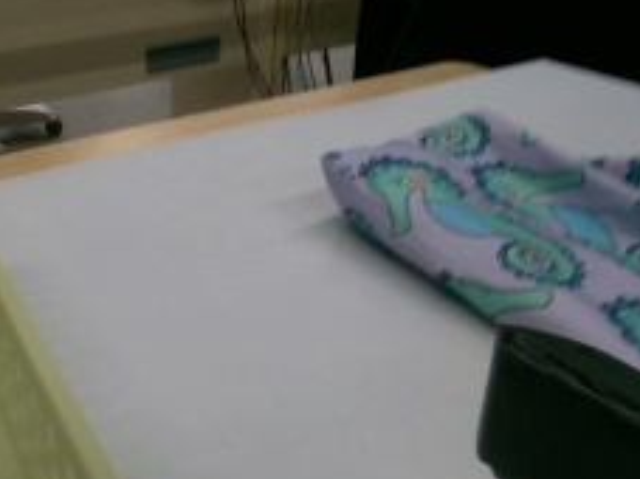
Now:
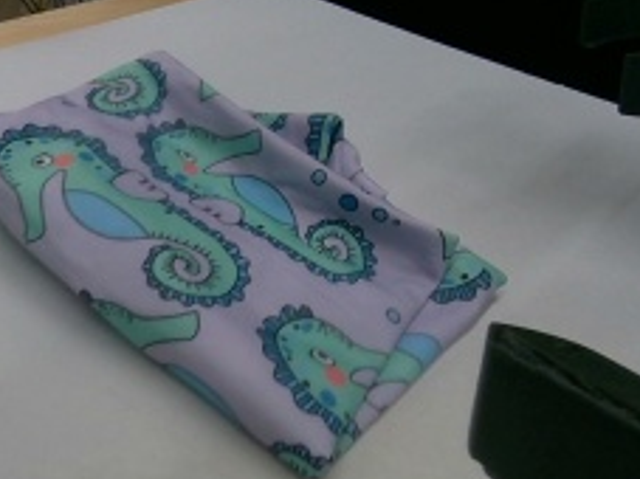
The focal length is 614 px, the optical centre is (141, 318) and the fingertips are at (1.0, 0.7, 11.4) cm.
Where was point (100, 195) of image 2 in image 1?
[453, 206]
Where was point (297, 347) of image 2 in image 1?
[637, 324]
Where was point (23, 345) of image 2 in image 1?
[388, 308]
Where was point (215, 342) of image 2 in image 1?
[566, 310]
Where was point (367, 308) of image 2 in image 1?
out of view
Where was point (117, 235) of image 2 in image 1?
[473, 232]
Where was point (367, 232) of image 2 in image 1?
out of view
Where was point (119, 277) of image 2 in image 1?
[478, 261]
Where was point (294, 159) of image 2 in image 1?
[616, 191]
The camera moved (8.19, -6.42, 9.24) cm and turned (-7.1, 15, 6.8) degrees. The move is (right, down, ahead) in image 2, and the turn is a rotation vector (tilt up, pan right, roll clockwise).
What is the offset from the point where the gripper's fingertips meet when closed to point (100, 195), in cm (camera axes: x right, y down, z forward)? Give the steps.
Match in image 1: (453, 206)
Lens distortion: small
Without the rotation = (453, 206) rotated by (7.1, -15, -6.8) degrees = (259, 113)
Disparity in x = 259 - 100 = 159 px
Pixels from centre = 259 - 141 = 118 px
Depth = (focal length * move right - pixels from centre * move ahead) / disparity = (614 * 8.19 - 118 * 9.24) / 159 = (5028.66 - 1090.32) / 159 = 3938.34 / 159 = 24.8 cm
Right of the camera = (x - centre x) * depth / focal length = (100 - 141) * 24.8 / 614 = -1.7 cm
Down from the camera = (y - centre y) * depth / focal length = (195 - 318) * 24.8 / 614 = -5.0 cm
From the fingertips = (right, down, depth) - fingertips = (-1.7, -5.0, 24.8) - (1.0, 0.7, 11.4) = (-2.7, -5.7, 13.4) cm
Would closing now pinch that exact spot? no
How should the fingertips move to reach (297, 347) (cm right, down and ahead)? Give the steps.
Match in image 1: (637, 324)
Lens distortion: small
Without the rotation = (637, 324) rotated by (7.1, -15, -6.8) degrees = (411, 210)
Disparity in y = 210 - 347 = -137 px
Pixels from centre = 210 - 318 = -108 px
Depth = (focal length * move down - pixels from centre * move ahead) / disparity = (614 * (-6.42) - (-108) * 9.24) / (-137) = (-3941.88 - (-997.92)) / (-137) = -2943.96 / (-137) = 21.5 cm
Right of the camera = (x - centre x) * depth / focal length = (297 - 141) * 21.5 / 614 = 5.5 cm
Down from the camera = (y - centre y) * depth / focal length = (347 - 318) * 21.5 / 614 = 1.0 cm
From the fingertips = (right, down, depth) - fingertips = (5.5, 1.0, 21.5) - (1.0, 0.7, 11.4) = (4.5, 0.3, 10.1) cm
Would closing now pinch that exact spot? no
